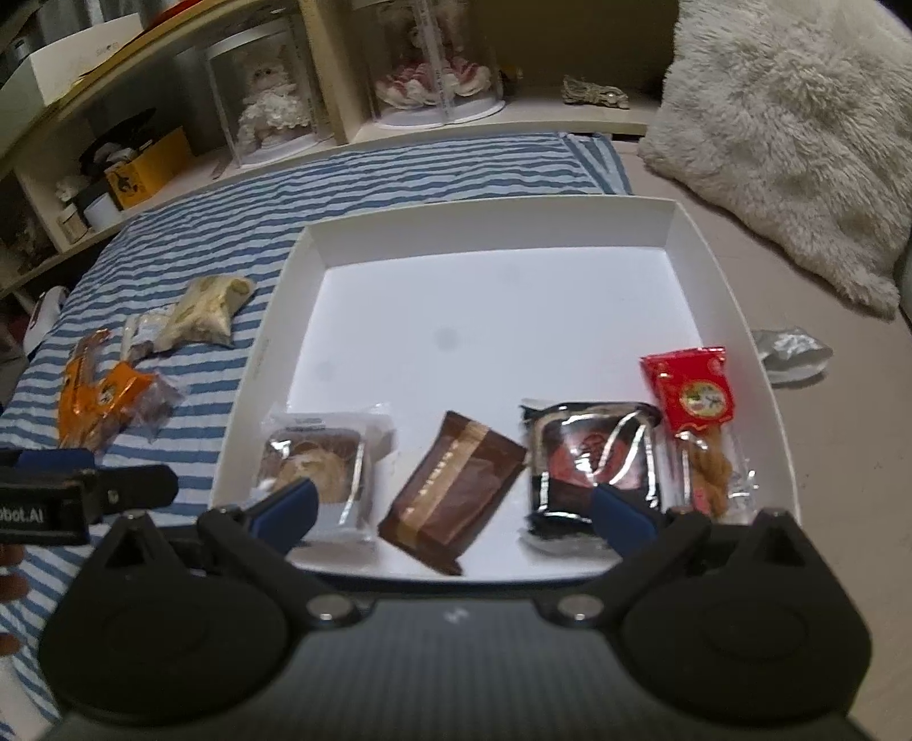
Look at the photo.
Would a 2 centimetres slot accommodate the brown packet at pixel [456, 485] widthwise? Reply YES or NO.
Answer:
NO
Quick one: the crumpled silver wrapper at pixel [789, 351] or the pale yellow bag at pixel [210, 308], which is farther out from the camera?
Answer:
pale yellow bag
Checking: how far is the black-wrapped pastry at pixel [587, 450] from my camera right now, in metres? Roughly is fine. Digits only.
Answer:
0.22
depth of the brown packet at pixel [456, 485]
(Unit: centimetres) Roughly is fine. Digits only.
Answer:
23
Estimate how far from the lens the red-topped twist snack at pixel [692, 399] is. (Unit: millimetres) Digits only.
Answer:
225
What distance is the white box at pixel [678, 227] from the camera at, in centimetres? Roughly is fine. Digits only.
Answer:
30
